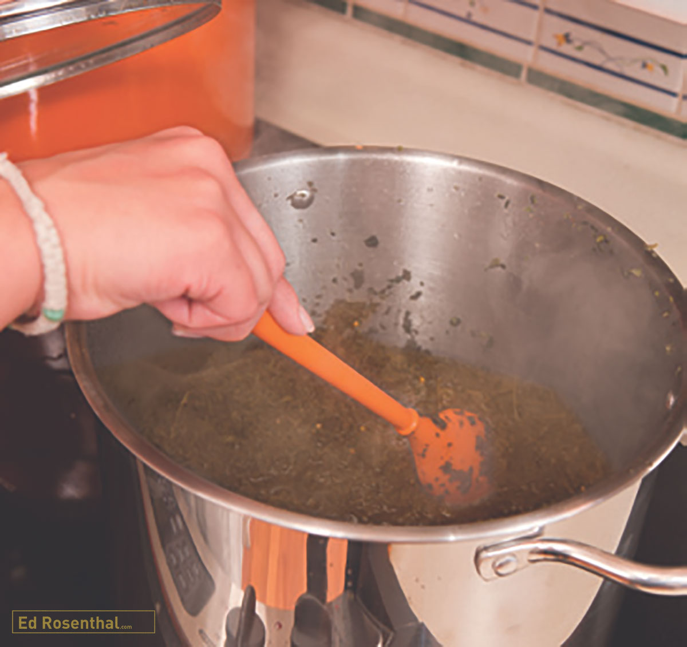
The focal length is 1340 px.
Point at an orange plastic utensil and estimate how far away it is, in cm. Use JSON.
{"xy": [426, 435], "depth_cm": 71.0}
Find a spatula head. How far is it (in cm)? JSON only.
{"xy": [453, 456], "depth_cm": 71.4}
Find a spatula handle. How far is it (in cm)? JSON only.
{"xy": [335, 372], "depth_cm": 66.0}
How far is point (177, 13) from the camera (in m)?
0.66
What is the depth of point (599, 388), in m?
0.73
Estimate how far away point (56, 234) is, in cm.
51.3
